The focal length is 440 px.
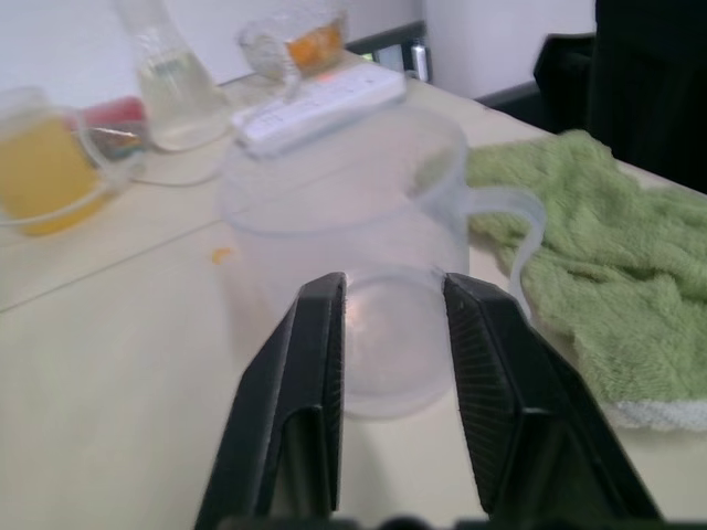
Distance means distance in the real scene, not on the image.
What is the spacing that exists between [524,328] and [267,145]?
1.284ft

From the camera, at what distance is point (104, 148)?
0.455 meters

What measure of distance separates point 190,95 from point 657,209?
1.510 ft

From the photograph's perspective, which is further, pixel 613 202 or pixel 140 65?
pixel 140 65

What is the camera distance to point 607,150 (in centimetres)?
25.8

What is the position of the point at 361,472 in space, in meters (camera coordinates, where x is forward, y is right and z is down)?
(0.176, 0.006, 0.084)

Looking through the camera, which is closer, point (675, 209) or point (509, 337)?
point (509, 337)

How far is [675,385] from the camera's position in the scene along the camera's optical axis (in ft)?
0.522

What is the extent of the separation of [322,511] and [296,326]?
2.8cm

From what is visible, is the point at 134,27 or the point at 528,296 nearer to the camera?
the point at 528,296

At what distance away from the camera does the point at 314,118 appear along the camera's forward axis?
44.4 centimetres

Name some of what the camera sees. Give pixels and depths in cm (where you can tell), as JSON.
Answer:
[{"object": "clear plastic jug", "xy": [365, 254]}, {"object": "green cloth", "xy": [619, 299], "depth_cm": 18.5}]

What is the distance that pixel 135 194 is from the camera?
41.7cm

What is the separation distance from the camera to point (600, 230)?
217 mm

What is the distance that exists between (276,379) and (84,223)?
404 mm

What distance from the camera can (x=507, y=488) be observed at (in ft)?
0.212

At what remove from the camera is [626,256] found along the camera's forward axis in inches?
7.89

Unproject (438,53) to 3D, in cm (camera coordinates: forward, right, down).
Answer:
(85.0, 17.6, -41.4)
